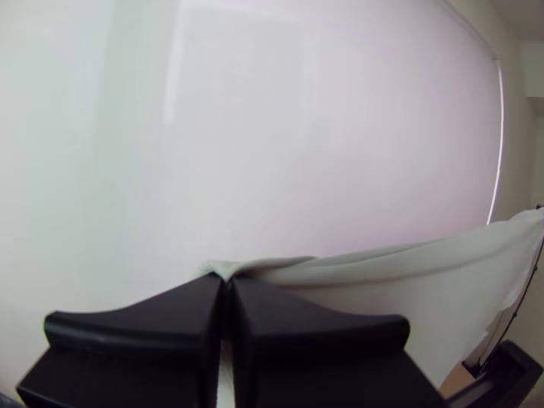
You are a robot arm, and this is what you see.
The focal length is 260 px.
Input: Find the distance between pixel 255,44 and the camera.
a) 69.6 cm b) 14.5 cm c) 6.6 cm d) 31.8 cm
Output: d)
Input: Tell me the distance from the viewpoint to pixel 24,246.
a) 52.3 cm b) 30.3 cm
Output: b)
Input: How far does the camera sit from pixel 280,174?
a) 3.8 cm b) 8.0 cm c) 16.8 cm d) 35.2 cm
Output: d)
